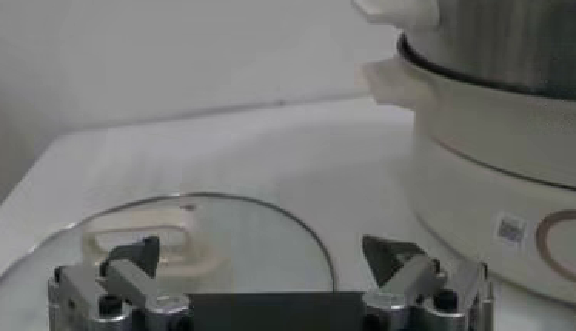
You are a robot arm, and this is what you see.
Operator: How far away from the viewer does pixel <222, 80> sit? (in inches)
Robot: ~28.2 in
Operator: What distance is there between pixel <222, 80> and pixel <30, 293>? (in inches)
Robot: ~15.9 in
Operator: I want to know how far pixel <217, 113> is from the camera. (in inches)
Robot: ~29.1 in
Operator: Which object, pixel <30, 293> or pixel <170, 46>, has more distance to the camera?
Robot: pixel <170, 46>
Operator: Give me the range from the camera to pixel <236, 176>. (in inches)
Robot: ~22.2 in
